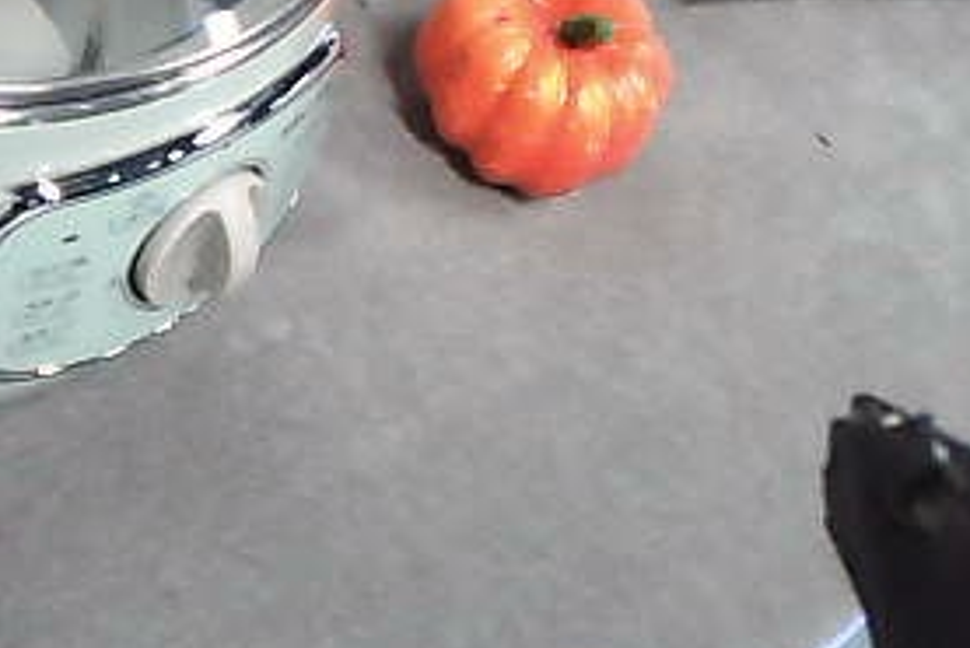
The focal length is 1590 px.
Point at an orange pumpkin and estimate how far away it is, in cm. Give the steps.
Pixel: (544, 64)
Opposite edges: (436, 4), (643, 142)
Size in the image = √((643 - 436)² + (142 - 4)²) = 249 px
True size ≈ 8.1 cm
Distance = focal length · true size / size in the image = 1590 · 8.1 / 249 = 51.7 cm
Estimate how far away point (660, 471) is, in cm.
48.0
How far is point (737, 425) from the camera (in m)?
0.500
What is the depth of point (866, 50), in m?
0.638
